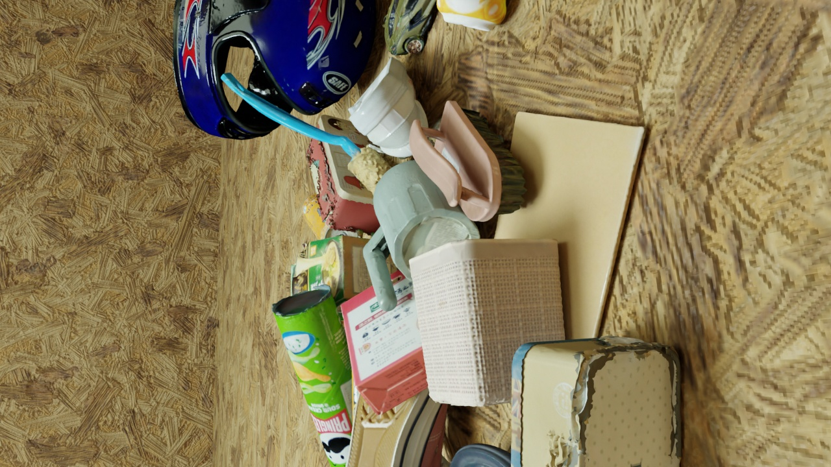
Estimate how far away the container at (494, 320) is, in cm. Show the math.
Edge pixels: (485, 238), (485, 406)
Actual span: about 12.4 cm
Span in the image = 406 - 238 = 168 px
Focal length: about 600 px
Depth = focal length * actual span / span in the image = 600 * 12.4 / 168 = 44.3 cm
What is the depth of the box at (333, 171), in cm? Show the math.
Edge pixels: (330, 115), (346, 230)
Actual span: about 15.4 cm
Span in the image = sqrt((346 - 330)^2 + (230 - 115)^2) = 116 px
Depth = focal length * actual span / span in the image = 600 * 15.4 / 116 = 79.7 cm
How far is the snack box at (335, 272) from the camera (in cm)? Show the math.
Edge pixels: (290, 279), (370, 279)
Actual span: about 10.1 cm
Span in the image = 370 - 290 = 80 px
Depth = focal length * actual span / span in the image = 600 * 10.1 / 80 = 75.8 cm
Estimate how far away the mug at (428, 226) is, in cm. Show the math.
Edge pixels: (378, 303), (474, 223)
Actual span: about 11.9 cm
Span in the image = sqrt((474 - 378)^2 + (303 - 223)^2) = 125 px
Depth = focal length * actual span / span in the image = 600 * 11.9 / 125 = 57.1 cm
